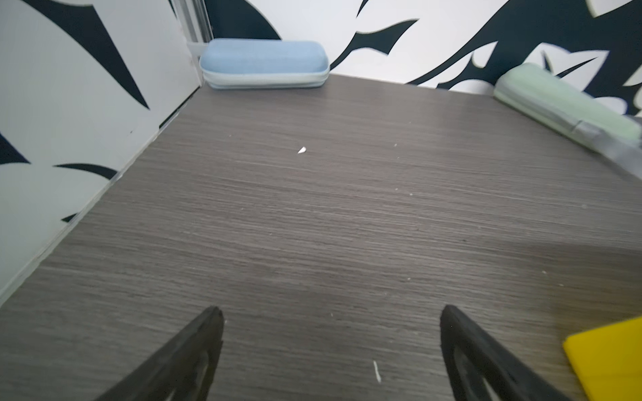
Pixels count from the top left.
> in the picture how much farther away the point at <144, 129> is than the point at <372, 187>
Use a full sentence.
Taking the point at <372, 187> as the reference, the point at <144, 129> is farther away by 8.1 centimetres.
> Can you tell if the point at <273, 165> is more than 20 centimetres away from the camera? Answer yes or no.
yes
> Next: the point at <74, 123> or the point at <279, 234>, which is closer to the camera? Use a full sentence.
In this photo, of the point at <74, 123> and the point at <279, 234>, the one closer to the camera is the point at <279, 234>.
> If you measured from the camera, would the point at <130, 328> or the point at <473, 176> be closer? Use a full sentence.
From the camera's viewpoint, the closer of the point at <130, 328> and the point at <473, 176> is the point at <130, 328>.
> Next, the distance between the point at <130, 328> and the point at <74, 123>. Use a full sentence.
Between the point at <130, 328> and the point at <74, 123>, the distance is 22.0 centimetres.
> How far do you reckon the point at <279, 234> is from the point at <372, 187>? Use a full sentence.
Going straight from the point at <279, 234> to the point at <372, 187> covers 10.4 centimetres.
